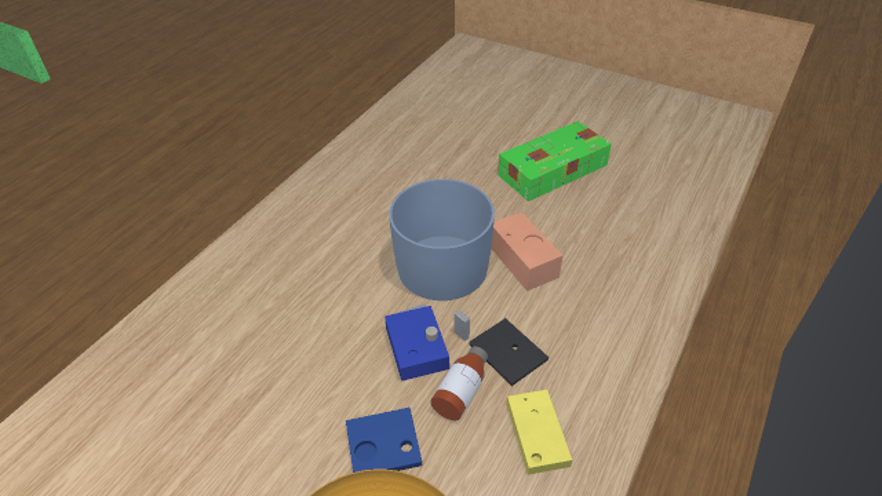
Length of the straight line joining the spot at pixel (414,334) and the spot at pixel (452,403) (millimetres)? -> Around 147 millimetres.
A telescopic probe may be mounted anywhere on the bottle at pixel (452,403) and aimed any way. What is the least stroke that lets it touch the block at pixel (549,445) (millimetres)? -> Around 44 millimetres.
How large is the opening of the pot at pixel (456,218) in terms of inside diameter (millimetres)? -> Around 166 millimetres.
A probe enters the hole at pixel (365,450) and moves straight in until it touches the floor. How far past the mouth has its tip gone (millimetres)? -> Around 9 millimetres.
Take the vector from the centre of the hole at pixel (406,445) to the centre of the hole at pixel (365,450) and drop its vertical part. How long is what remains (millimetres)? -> Around 57 millimetres.
